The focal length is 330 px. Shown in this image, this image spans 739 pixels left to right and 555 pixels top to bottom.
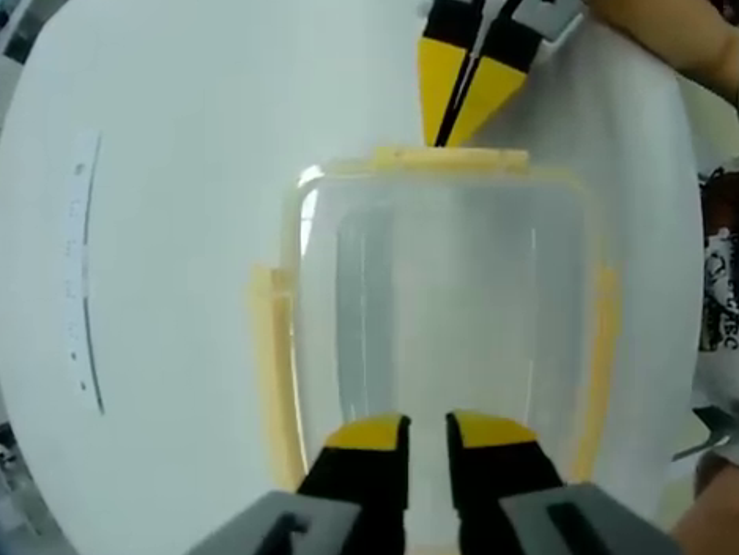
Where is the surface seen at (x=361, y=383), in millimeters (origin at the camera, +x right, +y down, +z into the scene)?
(-6, 68, 205)

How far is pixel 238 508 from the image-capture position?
229 millimetres

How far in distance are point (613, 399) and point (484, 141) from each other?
0.669ft

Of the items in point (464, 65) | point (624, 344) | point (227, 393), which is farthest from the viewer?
point (227, 393)

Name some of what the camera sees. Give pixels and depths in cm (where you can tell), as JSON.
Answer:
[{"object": "lid", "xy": [446, 260], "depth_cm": 19.3}, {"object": "box", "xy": [446, 316], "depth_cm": 19.5}, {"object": "white table", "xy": [163, 197], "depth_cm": 22.5}, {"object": "side latches", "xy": [273, 371]}]

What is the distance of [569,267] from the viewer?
181 mm

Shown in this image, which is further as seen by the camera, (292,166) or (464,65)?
(292,166)

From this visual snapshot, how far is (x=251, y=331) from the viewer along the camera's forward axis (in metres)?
0.215

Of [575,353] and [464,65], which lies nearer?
[464,65]

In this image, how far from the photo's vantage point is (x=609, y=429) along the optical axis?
17.9 centimetres

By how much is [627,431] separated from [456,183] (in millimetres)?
229

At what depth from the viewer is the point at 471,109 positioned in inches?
4.57

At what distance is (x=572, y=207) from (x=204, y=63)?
1.030 feet

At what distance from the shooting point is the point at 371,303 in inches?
7.93

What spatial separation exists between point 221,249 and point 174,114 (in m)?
0.134

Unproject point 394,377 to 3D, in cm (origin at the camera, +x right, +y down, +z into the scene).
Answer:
(1.4, 6.3, 20.1)

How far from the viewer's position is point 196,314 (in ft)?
0.731

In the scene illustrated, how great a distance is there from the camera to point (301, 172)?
20.6cm
